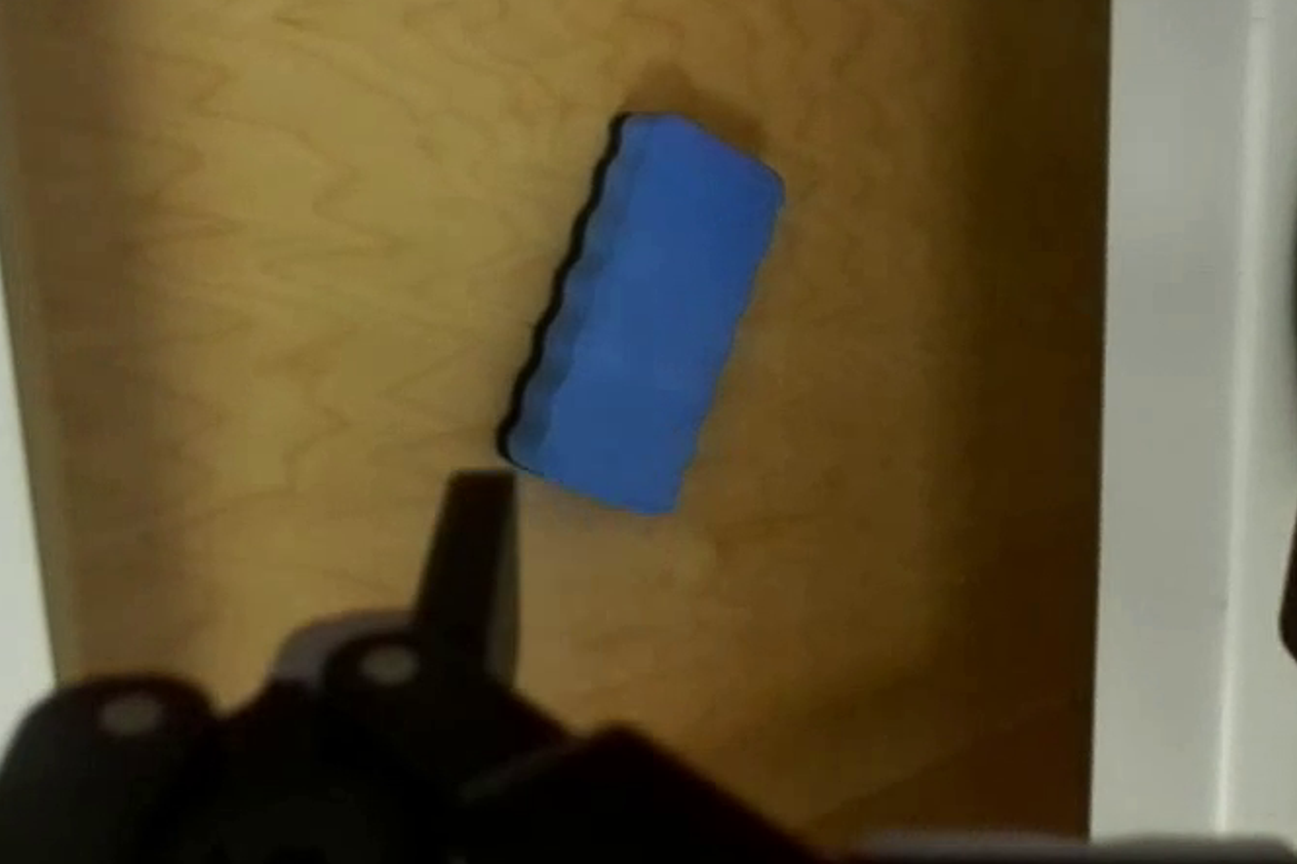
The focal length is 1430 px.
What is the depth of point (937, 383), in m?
0.507
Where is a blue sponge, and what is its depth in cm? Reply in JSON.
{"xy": [617, 387], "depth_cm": 39.6}
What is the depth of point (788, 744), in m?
0.491
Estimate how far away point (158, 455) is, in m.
0.348
